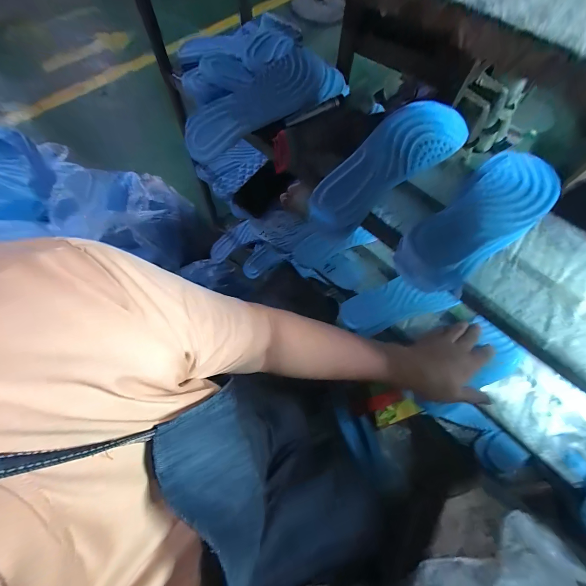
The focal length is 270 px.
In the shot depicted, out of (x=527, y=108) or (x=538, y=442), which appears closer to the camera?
(x=538, y=442)

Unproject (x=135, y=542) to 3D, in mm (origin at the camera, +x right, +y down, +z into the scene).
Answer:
(-93, 149, 164)

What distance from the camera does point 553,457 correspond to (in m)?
0.403

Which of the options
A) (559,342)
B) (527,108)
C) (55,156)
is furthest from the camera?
(527,108)

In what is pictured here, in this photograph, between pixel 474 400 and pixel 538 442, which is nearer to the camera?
pixel 474 400

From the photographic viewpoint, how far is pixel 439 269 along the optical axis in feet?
0.904

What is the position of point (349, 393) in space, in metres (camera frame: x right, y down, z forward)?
(0.108, 0.190, 0.508)

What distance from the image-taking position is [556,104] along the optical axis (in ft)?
4.194

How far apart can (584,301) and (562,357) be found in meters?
0.095

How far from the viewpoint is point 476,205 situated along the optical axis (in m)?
0.314

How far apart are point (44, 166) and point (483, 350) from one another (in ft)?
4.111

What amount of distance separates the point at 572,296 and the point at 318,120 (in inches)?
15.51

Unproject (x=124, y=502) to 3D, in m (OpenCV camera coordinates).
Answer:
(-0.100, 0.125, 0.164)

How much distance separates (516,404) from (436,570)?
0.270 m

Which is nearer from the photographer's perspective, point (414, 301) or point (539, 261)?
point (539, 261)

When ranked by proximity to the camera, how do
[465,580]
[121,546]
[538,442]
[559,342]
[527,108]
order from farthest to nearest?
[527,108]
[538,442]
[465,580]
[559,342]
[121,546]

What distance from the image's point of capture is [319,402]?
19.58 inches

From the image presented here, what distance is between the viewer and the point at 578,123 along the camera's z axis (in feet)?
4.216

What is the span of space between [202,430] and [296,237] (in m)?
0.381

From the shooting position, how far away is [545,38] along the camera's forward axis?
144mm

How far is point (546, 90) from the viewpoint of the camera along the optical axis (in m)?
1.261

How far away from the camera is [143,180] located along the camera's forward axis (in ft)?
3.064

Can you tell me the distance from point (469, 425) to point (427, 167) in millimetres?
552
